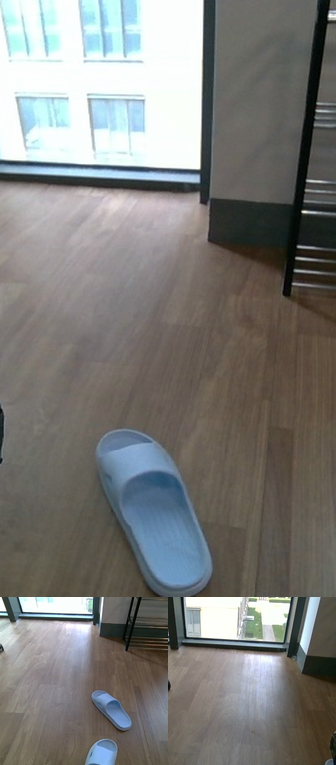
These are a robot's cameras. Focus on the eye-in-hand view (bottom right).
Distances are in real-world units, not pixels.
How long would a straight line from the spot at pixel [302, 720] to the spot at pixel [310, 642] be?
It's about 18.8 in.
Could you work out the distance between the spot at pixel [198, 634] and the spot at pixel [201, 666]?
20.2 in
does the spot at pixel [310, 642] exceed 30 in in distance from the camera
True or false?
true
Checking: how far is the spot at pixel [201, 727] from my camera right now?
The depth is 30.9 in.
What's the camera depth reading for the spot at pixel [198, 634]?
About 65.0 in from the camera.
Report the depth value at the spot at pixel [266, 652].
Estimated at 59.1 in.
